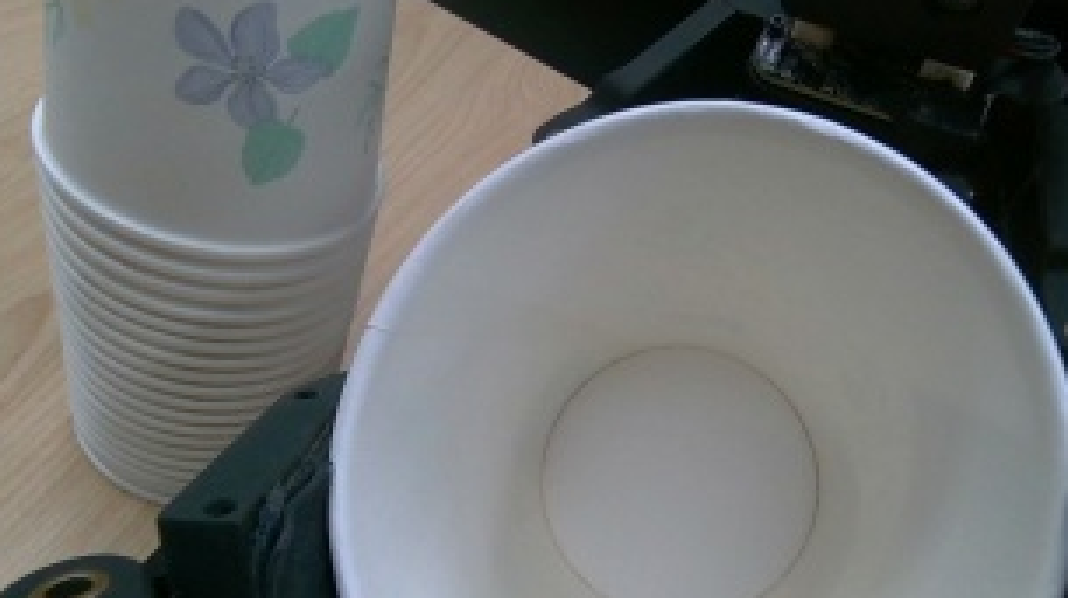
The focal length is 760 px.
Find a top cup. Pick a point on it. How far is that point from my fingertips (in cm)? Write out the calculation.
Where the fingertips would meet: at (648, 419), depth ≈ 11.2 cm
Top cup: at (211, 82), depth ≈ 13.0 cm
Ahead = object depth - fingertip depth = 13.0 - 11.2 = 1.8 cm
Right of the fingertips ≈ -7.3 cm
Down from the fingertips ≈ -5.8 cm
Straight-line distance = √(ahead² + right² + down²) = √(1.8² + (-7.3)² + (-5.8)²) = 9.5 cm
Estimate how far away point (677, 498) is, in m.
0.118
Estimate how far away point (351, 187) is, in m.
0.163
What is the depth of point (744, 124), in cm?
7.6
